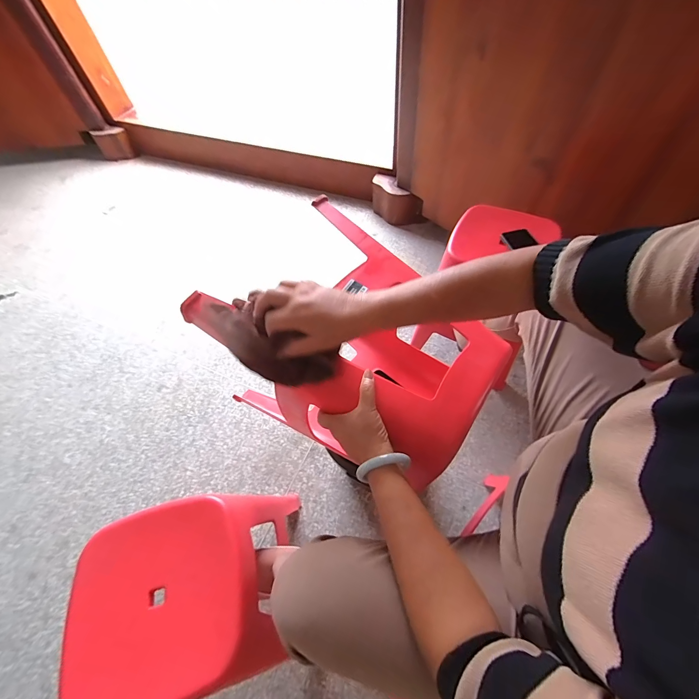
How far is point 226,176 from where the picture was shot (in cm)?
209.2

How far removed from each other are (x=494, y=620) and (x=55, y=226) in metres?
2.67

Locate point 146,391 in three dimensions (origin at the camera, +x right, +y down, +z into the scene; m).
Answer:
(-0.785, 0.164, 1.284)

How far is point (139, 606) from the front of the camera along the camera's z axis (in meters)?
0.55

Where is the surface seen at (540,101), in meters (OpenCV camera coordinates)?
(0.674, -0.876, 1.169)

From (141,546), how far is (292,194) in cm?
187.0

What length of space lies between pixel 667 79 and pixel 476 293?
49.65 inches

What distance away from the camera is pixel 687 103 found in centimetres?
106.9

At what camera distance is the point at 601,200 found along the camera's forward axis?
1505 mm

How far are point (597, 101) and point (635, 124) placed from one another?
0.20 meters

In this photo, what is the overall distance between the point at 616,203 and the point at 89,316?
2443 millimetres

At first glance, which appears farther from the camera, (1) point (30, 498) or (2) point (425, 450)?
(1) point (30, 498)

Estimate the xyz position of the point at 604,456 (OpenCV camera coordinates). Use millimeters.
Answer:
(218, 92, 283)

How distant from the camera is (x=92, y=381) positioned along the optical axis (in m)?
1.33

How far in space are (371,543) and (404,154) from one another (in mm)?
1629

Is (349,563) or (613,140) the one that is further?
(613,140)

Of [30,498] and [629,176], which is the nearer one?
[30,498]

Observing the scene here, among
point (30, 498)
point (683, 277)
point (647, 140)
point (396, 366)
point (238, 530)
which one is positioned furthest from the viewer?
point (647, 140)

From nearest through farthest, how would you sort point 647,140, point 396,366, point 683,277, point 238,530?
point 683,277 → point 238,530 → point 396,366 → point 647,140

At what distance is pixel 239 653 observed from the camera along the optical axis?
0.51 metres

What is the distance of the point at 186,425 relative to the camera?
3.955 feet

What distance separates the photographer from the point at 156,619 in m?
0.54

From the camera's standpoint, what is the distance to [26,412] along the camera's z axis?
1271 millimetres
